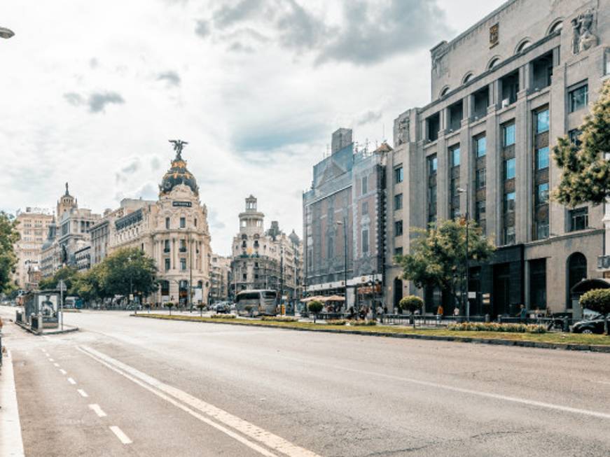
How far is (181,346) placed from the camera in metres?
27.6

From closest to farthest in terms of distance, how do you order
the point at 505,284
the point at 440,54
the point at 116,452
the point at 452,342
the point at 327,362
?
the point at 116,452 < the point at 327,362 < the point at 452,342 < the point at 505,284 < the point at 440,54

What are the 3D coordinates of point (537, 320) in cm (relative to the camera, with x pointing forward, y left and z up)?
(3791, -1320, -521)

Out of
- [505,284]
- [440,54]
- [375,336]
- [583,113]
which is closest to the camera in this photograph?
[375,336]

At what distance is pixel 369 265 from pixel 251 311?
14622 mm

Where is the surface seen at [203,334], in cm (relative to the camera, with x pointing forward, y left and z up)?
(3678, 559, -586)

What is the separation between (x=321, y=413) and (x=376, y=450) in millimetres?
2599

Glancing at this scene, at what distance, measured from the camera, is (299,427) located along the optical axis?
30.9 feet

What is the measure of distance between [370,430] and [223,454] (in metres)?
2.13

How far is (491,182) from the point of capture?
5491 centimetres

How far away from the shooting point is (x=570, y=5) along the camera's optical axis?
50156 mm

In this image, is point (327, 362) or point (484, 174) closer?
point (327, 362)

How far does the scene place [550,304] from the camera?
46500 millimetres

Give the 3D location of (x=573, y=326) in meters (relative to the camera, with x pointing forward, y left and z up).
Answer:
(30.41, -12.25, -4.46)

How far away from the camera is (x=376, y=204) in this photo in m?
73.5

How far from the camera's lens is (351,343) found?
26641 mm

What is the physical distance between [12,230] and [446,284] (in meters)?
41.3

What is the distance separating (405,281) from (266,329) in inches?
1136

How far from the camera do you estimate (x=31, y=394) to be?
14.4 metres

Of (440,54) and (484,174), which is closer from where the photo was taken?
(484,174)

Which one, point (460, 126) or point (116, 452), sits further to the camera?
point (460, 126)

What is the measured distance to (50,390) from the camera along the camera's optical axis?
15008 mm

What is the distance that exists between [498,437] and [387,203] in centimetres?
6493
